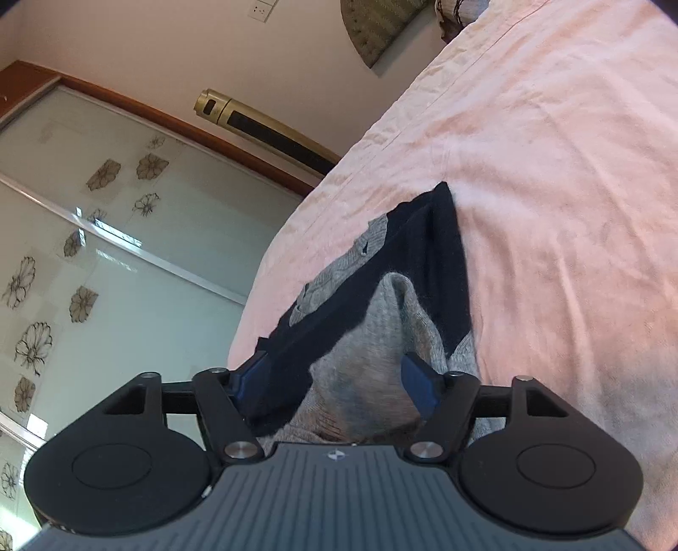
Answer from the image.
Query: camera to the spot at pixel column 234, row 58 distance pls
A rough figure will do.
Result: 1071 mm.
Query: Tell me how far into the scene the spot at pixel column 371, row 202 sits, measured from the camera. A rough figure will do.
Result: 396 mm.
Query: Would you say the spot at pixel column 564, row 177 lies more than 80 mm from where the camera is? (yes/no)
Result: Yes.
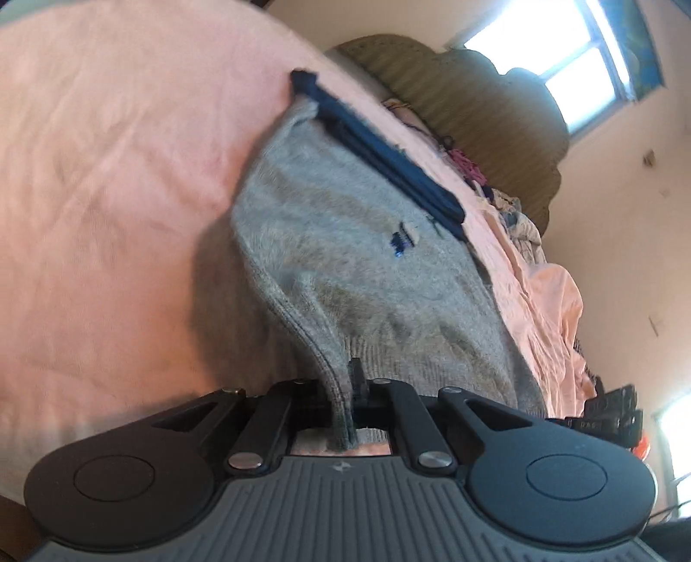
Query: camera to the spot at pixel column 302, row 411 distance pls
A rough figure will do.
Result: 94 mm.
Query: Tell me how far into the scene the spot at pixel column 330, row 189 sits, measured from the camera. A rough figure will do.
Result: 264 mm.
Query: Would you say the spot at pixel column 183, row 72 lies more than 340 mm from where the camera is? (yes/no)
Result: No.
